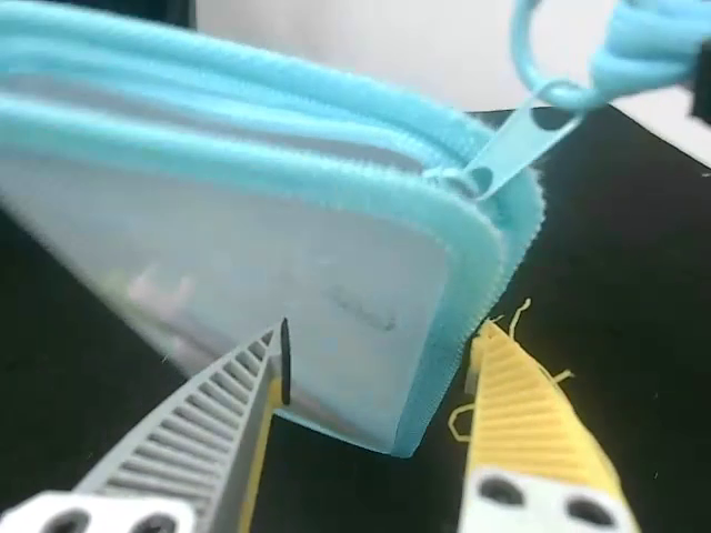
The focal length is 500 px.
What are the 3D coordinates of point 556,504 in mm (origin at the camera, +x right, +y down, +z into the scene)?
(31, 36, 74)

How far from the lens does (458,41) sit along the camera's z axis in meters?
0.689

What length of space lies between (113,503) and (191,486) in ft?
0.046

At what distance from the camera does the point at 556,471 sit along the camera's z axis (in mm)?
84

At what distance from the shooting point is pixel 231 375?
113 mm

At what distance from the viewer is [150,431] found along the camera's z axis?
3.67 inches

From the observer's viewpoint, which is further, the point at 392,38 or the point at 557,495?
the point at 392,38

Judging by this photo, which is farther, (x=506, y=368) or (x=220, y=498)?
(x=506, y=368)

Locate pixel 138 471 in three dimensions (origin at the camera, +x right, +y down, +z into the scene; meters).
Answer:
(-0.035, 0.036, 0.086)

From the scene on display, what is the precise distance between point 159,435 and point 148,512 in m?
0.020

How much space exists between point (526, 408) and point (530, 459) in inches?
0.55

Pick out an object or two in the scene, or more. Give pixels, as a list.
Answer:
- pouch (279, 257)

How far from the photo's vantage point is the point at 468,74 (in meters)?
0.693

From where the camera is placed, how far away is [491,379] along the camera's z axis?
11.0cm

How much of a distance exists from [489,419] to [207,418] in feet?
0.181

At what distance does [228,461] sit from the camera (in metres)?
0.092

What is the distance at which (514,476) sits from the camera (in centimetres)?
7.9
